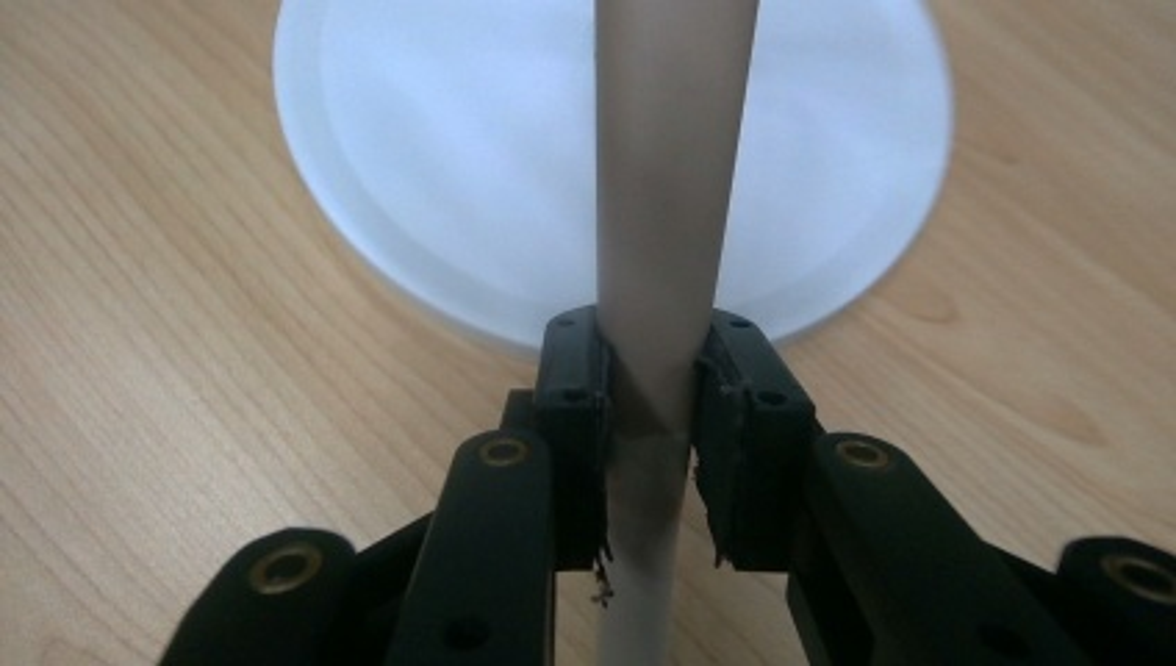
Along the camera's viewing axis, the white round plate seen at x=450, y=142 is 17.2 cm out.
